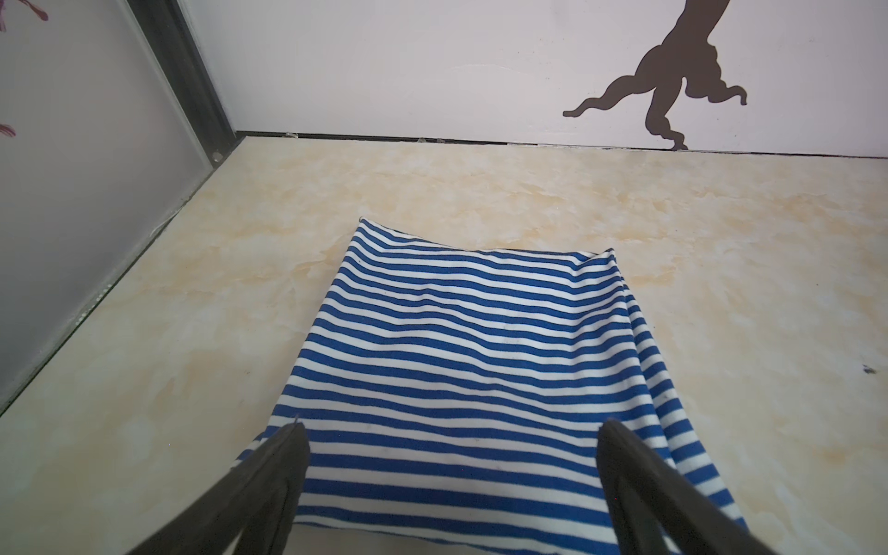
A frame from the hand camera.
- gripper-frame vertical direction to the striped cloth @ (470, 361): down
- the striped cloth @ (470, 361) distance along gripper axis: 0.090m
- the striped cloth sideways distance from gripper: right 0.016m
